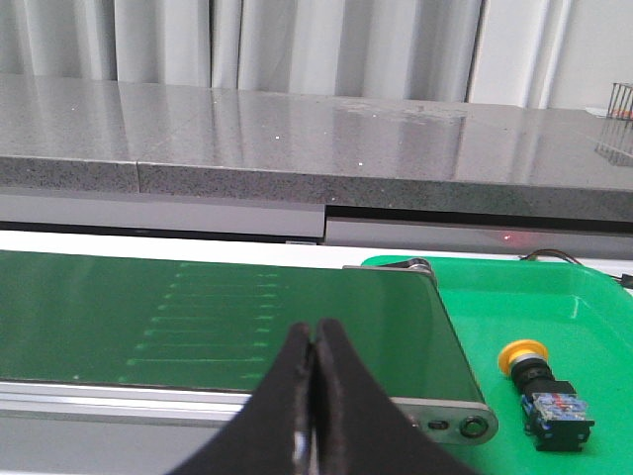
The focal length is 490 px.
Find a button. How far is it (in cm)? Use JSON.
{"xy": [543, 384], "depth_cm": 34.9}
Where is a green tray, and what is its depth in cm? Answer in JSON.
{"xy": [593, 308], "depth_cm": 49.5}
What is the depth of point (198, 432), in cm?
29.3
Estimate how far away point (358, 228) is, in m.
0.604
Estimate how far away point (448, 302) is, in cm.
50.0
